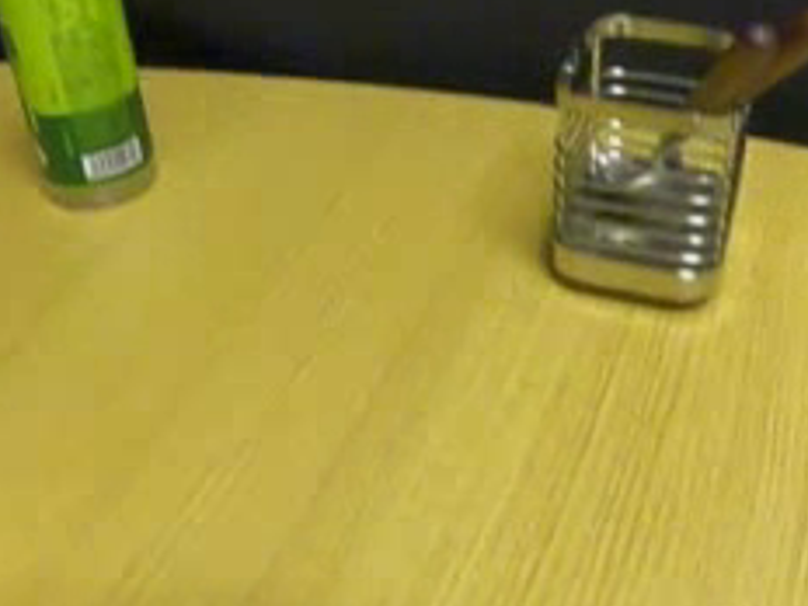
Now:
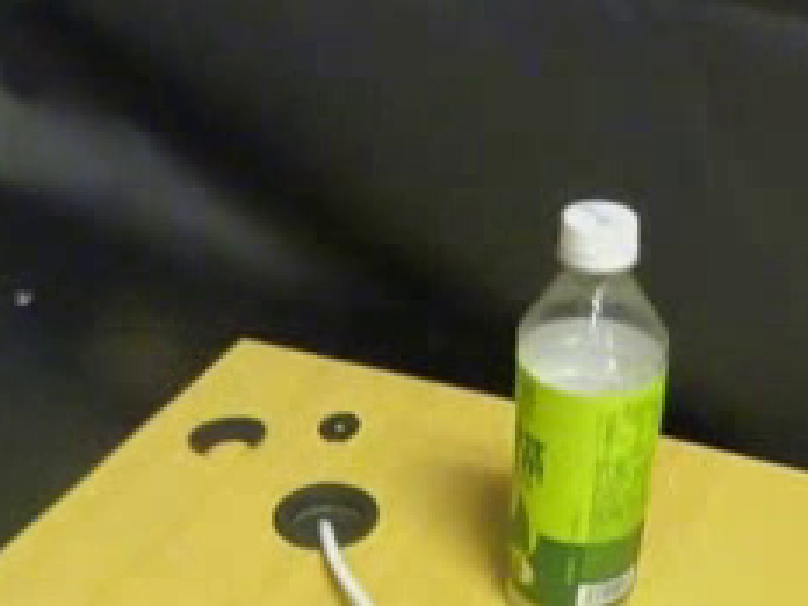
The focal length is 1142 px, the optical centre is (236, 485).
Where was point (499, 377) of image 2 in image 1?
hidden
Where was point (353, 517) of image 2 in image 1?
out of view
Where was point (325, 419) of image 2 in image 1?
out of view
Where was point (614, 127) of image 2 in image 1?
out of view
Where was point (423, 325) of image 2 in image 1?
hidden
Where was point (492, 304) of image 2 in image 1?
out of view
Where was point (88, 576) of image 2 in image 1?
out of view
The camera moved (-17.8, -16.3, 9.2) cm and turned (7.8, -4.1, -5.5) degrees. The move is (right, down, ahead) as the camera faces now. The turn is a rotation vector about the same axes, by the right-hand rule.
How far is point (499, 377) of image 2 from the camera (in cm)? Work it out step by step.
Match in image 1: hidden, so can't triangulate
Depth ≈ 71.1 cm
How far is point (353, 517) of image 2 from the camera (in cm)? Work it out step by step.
Match in image 1: out of view, so can't triangulate
Depth ≈ 60.7 cm
